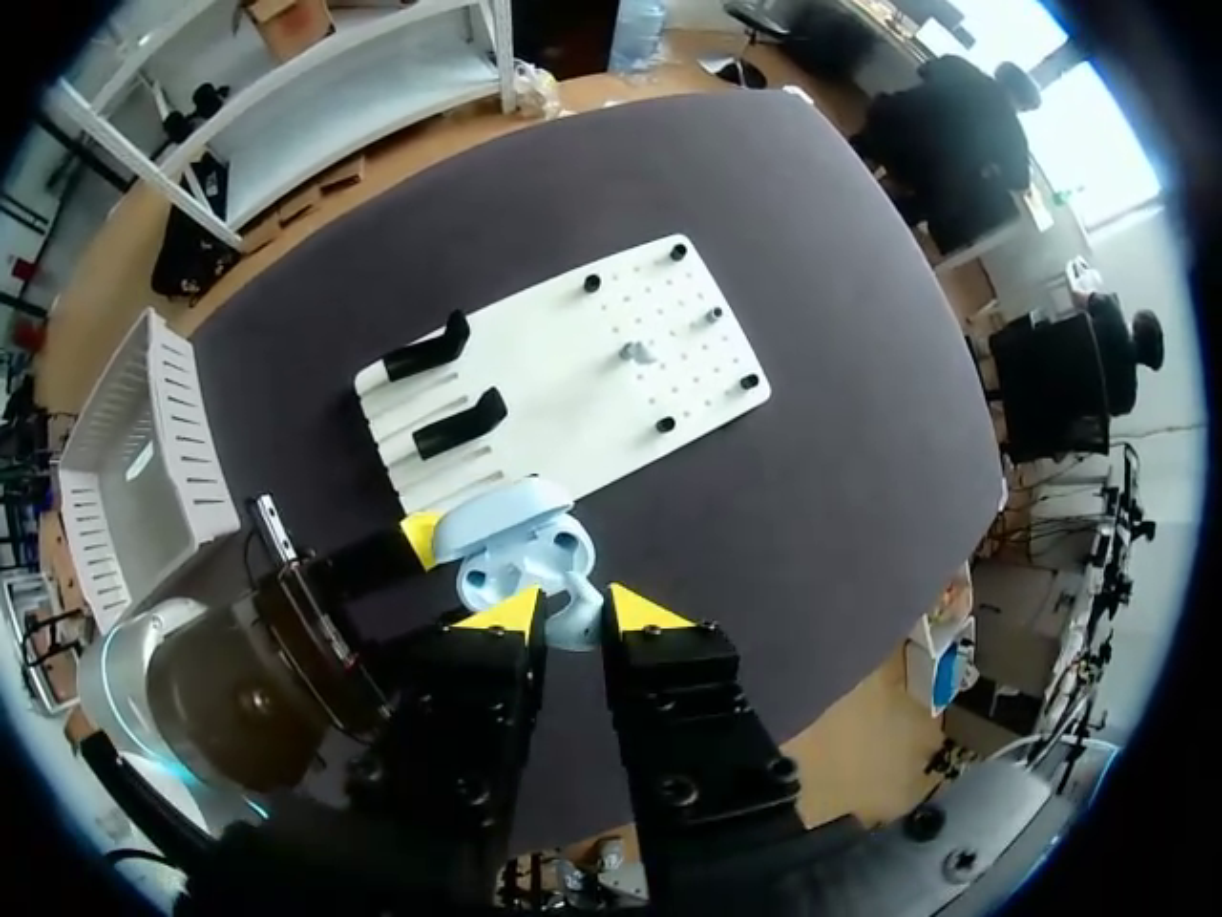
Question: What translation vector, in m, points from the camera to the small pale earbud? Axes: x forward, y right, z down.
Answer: (0.103, -0.003, 0.049)

